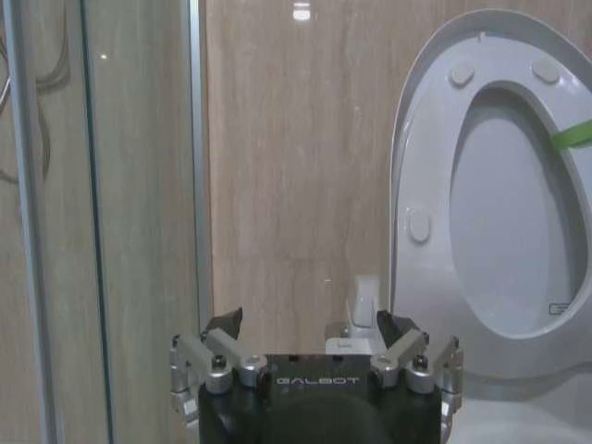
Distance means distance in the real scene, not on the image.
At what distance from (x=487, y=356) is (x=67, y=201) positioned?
1.902 feet

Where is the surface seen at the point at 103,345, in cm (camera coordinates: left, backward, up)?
(30.0, -45.0, -14.3)

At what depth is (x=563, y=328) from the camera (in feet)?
1.367

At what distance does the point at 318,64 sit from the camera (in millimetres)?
754

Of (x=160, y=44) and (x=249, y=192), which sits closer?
(x=160, y=44)

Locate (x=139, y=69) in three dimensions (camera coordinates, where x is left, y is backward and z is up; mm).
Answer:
(277, -512, 198)

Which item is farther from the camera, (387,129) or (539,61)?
(387,129)

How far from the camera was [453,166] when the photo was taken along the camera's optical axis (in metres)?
0.504

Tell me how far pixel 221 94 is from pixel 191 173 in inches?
6.88

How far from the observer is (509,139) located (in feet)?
1.660

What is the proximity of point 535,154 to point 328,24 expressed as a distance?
50.3cm

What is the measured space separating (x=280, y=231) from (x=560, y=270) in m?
0.552

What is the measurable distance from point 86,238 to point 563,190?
2.389 feet

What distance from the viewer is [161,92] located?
0.599 metres

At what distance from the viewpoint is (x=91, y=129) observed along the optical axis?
39.3cm

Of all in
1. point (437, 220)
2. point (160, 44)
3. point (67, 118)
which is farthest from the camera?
point (160, 44)

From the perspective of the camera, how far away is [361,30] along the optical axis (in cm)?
74.7

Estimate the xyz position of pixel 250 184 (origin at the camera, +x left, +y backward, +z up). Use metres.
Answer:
(0.125, -0.765, 0.072)

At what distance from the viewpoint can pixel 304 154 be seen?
758 mm

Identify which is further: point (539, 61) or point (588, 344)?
point (539, 61)

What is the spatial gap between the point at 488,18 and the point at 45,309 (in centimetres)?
75.5

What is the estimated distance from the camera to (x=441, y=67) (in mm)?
507

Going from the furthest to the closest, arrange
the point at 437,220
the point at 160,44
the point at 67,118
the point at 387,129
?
the point at 387,129 → the point at 160,44 → the point at 437,220 → the point at 67,118
